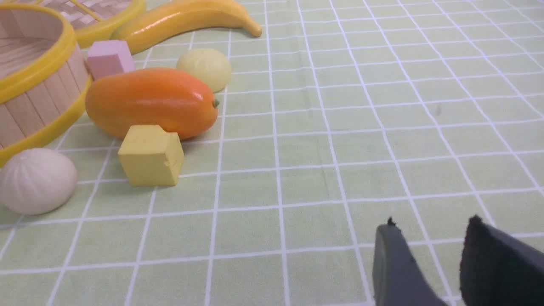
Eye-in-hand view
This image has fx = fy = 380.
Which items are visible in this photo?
Papaya-like item, banana-like item, blocks, pale rounded items, yellow-rimmed containers, tiled surface, dark gripper
Pick the nearer of the white bun at (36, 180) and the spot at (73, 92).
white bun at (36, 180)
I'd like to know the distance between the spot at (238, 281) and the white bun at (36, 180). Answer in millimeters. Number only.
162
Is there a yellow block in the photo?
Yes, there is a yellow block in the photo.
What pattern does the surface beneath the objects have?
The surface has a grid pattern of pale lines separating light green tiles.
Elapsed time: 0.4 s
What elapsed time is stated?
The stated elapsed time is 0.4 s.
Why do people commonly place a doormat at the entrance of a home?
People place a doormat there so that dirt and moisture can be wiped from shoes before entering.
